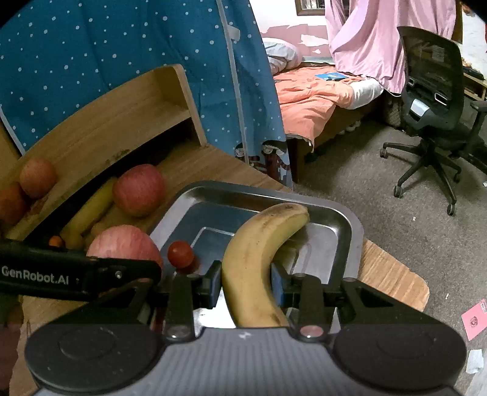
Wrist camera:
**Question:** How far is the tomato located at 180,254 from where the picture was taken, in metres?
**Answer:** It's 0.189 m away.

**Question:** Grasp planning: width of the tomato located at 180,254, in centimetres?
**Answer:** Around 2.4 cm across.

